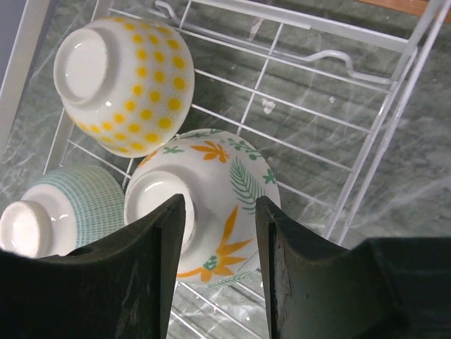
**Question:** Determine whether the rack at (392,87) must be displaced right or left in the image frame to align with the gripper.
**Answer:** left

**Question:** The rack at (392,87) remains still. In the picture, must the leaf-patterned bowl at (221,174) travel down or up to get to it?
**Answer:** up

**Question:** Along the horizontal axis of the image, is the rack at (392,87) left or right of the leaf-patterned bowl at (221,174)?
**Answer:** right

